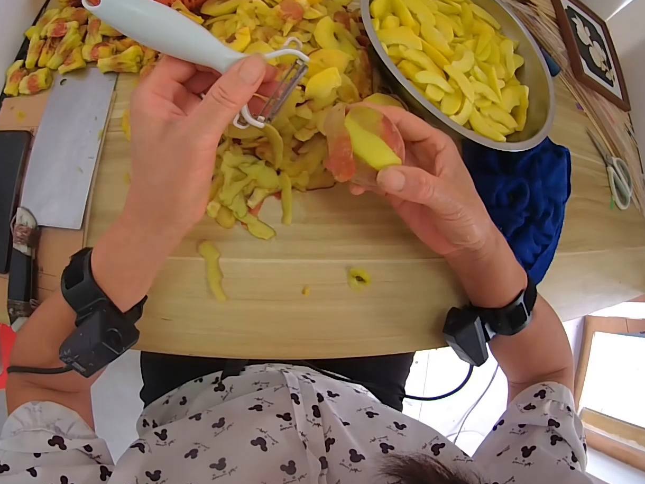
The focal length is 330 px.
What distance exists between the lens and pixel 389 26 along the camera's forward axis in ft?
0.877

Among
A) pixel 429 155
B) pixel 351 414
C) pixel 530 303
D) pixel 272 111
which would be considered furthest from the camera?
pixel 351 414

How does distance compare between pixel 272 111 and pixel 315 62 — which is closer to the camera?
pixel 272 111

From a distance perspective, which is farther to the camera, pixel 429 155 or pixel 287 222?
pixel 287 222

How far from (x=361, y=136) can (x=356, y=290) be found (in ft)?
0.497

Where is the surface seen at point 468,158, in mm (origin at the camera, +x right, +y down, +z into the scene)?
(166, -90, 328)

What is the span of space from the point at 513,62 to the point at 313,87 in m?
0.253

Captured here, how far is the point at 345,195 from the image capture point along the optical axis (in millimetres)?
307

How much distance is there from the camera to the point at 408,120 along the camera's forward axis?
0.738 feet

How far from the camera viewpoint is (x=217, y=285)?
27.4 centimetres

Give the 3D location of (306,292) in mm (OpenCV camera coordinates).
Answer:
(-14, 45, 289)

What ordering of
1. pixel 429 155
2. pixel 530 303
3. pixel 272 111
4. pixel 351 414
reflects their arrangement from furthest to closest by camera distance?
pixel 351 414
pixel 530 303
pixel 429 155
pixel 272 111

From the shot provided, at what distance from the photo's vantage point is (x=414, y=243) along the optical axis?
30.8cm

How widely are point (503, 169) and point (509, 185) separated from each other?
0.033 metres

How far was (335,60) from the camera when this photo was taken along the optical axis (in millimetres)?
253

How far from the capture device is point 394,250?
11.99 inches

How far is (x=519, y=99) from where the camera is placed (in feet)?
0.977

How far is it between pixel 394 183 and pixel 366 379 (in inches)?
14.92

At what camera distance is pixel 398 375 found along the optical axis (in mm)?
524

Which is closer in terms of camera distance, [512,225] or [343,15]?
[343,15]

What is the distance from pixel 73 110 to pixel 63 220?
123 millimetres

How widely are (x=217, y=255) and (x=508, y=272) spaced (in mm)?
257

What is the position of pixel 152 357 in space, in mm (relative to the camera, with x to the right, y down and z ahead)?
(-273, 197, 459)
